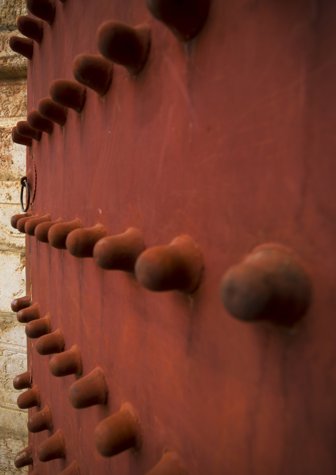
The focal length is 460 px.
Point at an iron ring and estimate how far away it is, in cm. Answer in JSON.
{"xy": [28, 194], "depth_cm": 146.7}
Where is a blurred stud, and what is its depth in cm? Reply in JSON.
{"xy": [267, 286], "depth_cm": 55.2}
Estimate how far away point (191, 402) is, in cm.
70.2
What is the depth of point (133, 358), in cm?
81.3
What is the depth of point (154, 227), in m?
0.748
